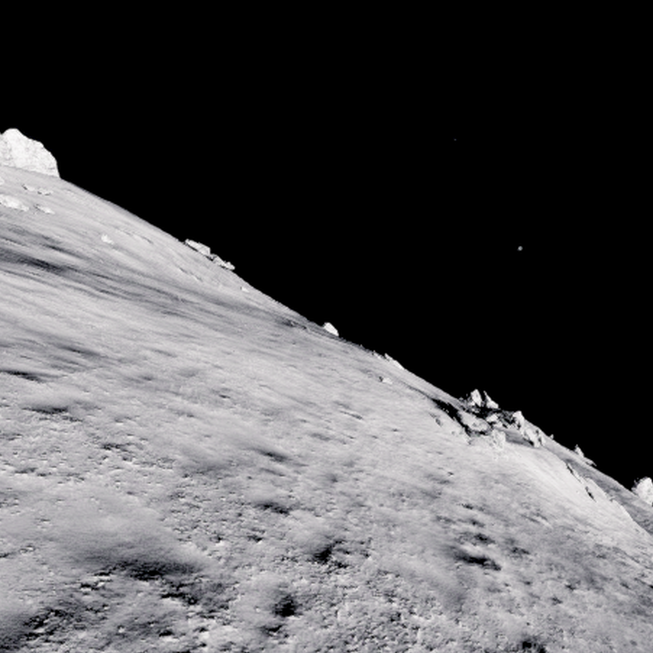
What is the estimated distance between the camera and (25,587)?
146 inches

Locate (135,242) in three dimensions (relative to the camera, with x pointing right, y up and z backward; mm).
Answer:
(-9055, 3955, -23112)

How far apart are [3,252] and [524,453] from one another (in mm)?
19950

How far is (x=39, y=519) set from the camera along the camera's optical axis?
4484 mm

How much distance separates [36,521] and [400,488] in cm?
738

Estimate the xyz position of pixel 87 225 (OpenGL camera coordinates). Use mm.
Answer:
(-10448, 4410, -21476)

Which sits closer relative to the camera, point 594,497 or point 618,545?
point 618,545

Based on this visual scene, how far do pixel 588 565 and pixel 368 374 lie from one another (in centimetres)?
991

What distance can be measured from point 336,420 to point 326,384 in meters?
2.69

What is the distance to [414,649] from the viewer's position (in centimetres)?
499

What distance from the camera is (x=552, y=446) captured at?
141 feet

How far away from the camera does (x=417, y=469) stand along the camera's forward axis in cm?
1197

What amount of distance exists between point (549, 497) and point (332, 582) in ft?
44.7

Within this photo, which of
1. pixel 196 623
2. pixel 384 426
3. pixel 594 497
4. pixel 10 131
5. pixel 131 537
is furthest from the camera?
pixel 10 131

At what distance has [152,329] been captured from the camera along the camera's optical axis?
1248 centimetres

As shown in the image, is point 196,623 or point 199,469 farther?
point 199,469

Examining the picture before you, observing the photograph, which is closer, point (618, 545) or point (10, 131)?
point (618, 545)

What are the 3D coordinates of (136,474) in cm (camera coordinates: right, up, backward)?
(-235, -187, -596)

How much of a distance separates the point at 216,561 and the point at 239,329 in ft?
41.0

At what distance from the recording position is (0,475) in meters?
4.84

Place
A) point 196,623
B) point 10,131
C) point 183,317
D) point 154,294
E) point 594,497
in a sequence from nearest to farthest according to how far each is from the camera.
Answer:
point 196,623 → point 183,317 → point 154,294 → point 594,497 → point 10,131

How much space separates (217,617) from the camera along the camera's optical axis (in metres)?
4.22

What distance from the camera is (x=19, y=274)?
470 inches
